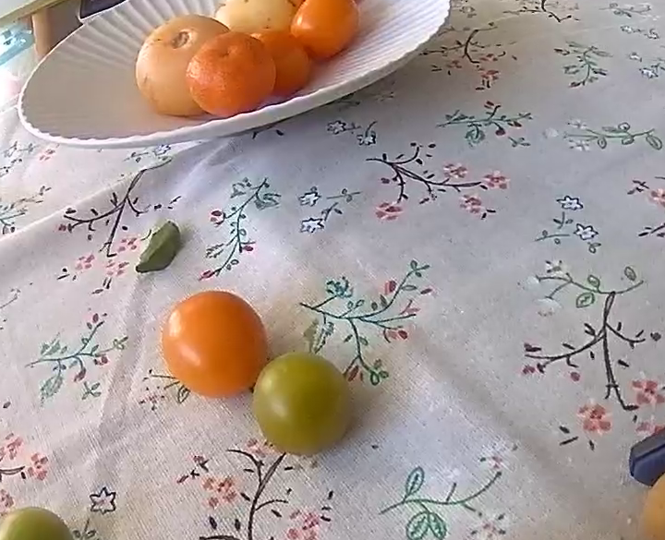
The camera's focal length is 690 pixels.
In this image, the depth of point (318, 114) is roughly 33 centimeters.
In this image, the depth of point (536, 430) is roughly 18 centimeters.
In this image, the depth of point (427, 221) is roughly 26 centimeters.
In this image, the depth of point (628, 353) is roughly 20 centimeters.
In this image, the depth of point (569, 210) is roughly 25 centimeters.
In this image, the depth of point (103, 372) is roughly 23 centimeters.
